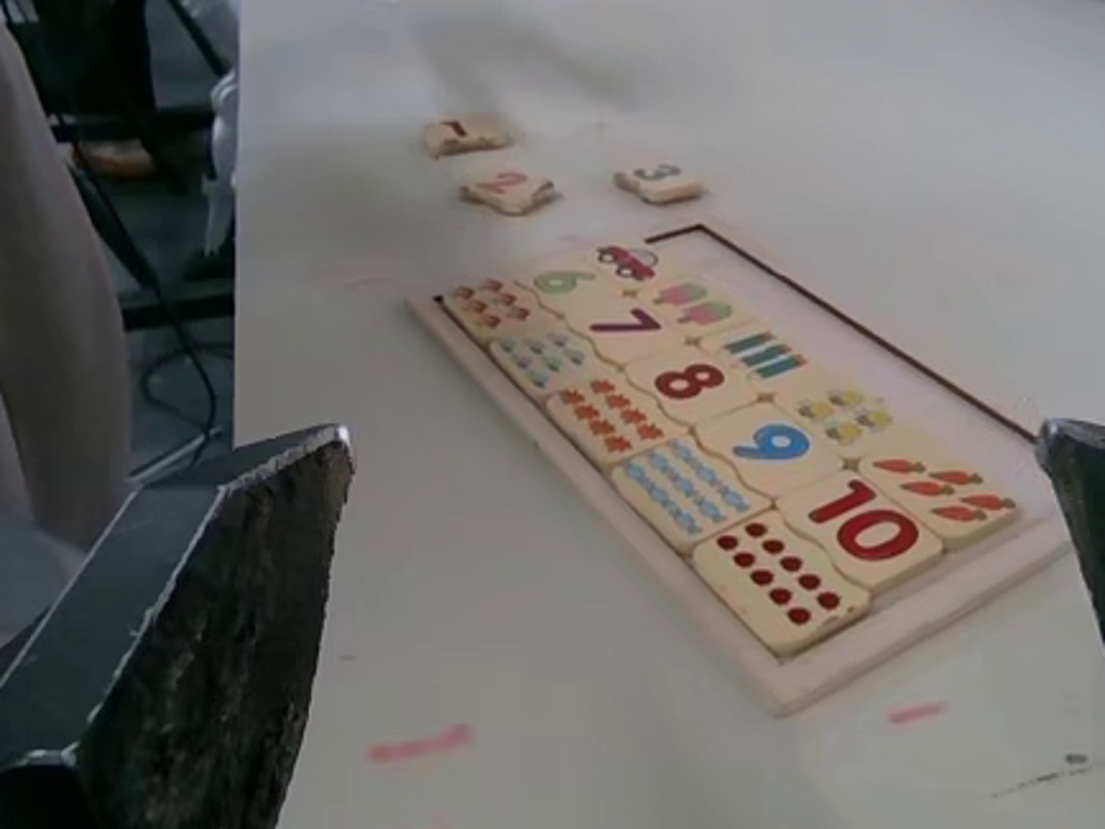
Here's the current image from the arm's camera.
Input: which is bigger, the wooden tile or the rectangular light-wood puzzle board at pixel (833, 501), in real life? Return JSON.
Output: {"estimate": "rectangular light-wood puzzle board"}
Input: Considering the location of the wooden tile at pixel (876, 544), what displacement along the camera's left/right, up/down and forward/back would the rectangular light-wood puzzle board at pixel (833, 501) need to reach it? (in centimetres) Use signs: + is right and down and forward. Return JSON.
Output: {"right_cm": 0.8, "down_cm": 0.9, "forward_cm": -1.3}
